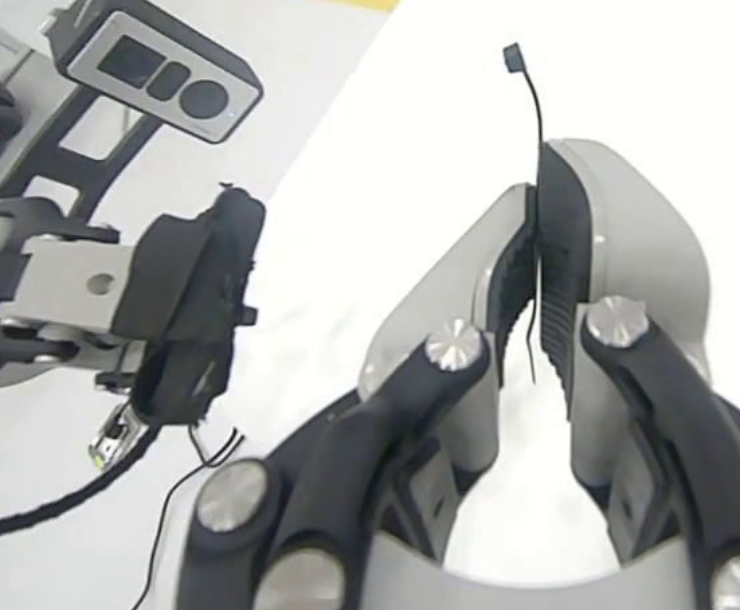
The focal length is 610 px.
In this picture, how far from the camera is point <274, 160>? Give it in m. That's 1.697 m.
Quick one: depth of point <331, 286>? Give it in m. I'd estimate 0.469 m.
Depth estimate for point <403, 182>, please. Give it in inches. It's about 18.1 in away.
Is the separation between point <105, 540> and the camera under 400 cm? yes
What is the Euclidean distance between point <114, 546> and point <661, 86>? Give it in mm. 1511 mm
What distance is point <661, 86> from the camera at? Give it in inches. The depth is 13.6 in.
